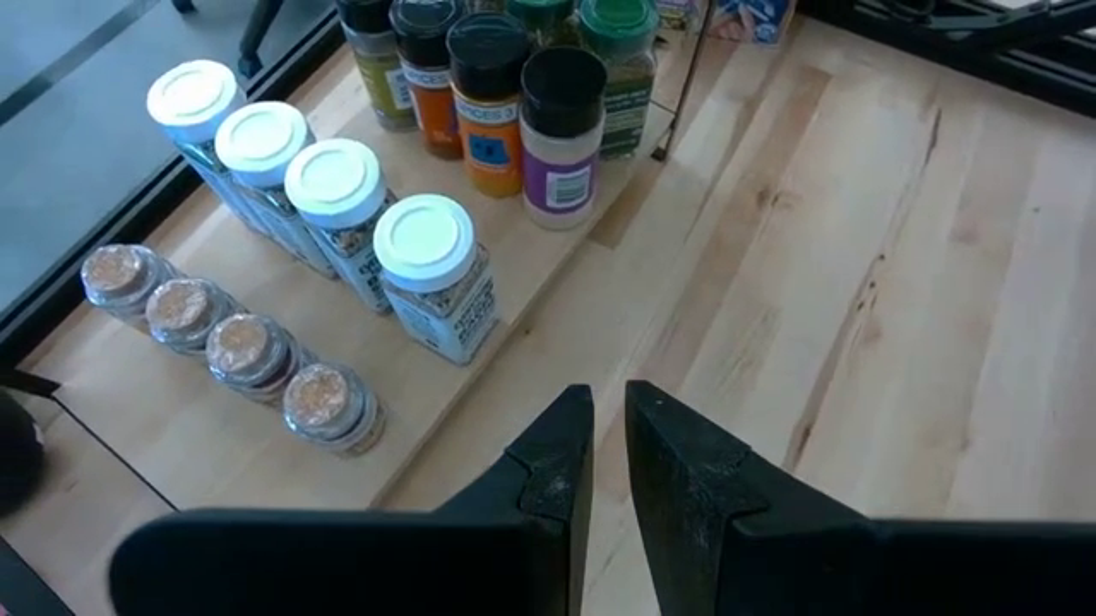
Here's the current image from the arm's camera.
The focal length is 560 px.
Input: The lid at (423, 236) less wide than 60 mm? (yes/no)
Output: yes
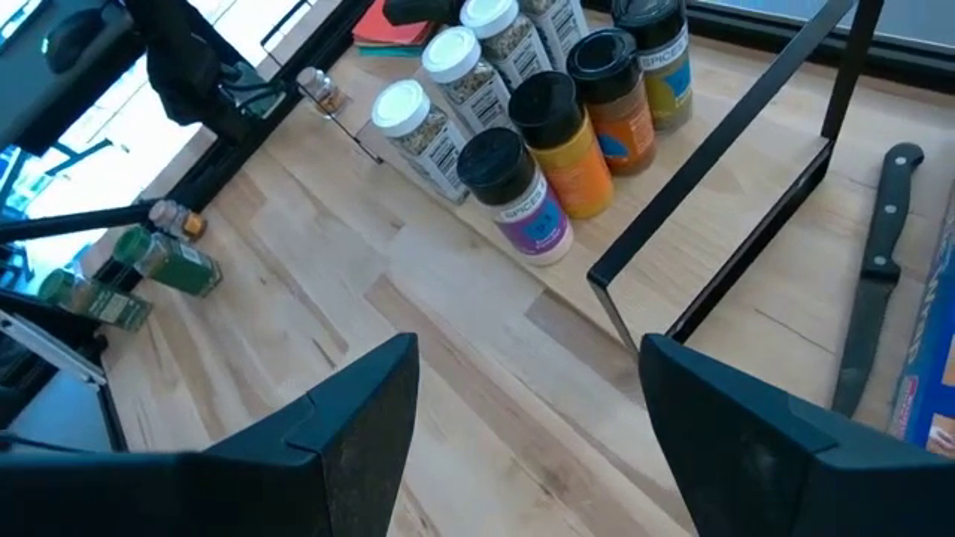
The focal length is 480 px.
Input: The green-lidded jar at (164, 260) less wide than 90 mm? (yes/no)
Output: yes
